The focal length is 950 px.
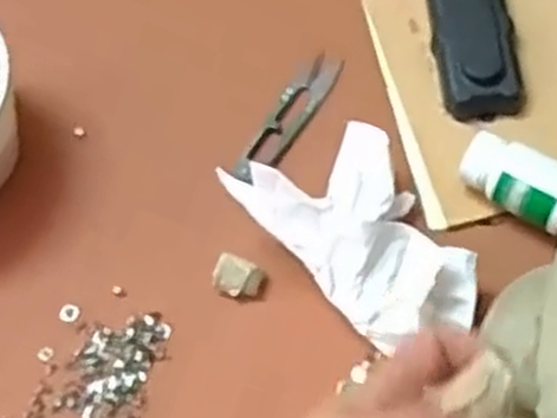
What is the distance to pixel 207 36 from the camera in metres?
0.629

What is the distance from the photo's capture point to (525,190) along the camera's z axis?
0.523 metres

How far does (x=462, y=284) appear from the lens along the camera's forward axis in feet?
1.676

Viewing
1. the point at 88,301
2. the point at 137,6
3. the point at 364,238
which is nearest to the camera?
the point at 364,238

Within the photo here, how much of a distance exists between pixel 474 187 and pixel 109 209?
21.5cm

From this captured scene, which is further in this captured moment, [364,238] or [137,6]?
[137,6]

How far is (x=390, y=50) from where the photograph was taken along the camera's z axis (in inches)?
24.01

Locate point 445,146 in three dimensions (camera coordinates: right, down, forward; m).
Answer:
(0.102, -0.038, 0.576)

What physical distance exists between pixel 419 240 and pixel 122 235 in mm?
179

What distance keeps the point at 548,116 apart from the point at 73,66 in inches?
11.71

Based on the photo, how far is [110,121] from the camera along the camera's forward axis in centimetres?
60.2

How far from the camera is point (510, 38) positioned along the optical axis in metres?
0.587

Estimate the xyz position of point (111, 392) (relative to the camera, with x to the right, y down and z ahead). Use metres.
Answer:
(-0.089, 0.099, 0.543)

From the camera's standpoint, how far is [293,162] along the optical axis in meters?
0.583

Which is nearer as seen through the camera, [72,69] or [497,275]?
[497,275]

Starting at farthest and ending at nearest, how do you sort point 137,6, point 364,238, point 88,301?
point 137,6
point 88,301
point 364,238

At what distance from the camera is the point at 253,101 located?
0.601m

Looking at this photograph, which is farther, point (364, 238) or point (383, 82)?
point (383, 82)

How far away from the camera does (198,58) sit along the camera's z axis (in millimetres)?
618

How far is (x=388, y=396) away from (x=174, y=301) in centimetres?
21.7

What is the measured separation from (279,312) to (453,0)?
0.227 meters

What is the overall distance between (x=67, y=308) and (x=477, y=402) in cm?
29.6

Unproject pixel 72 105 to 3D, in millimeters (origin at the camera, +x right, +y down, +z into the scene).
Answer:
(-124, -64, 607)
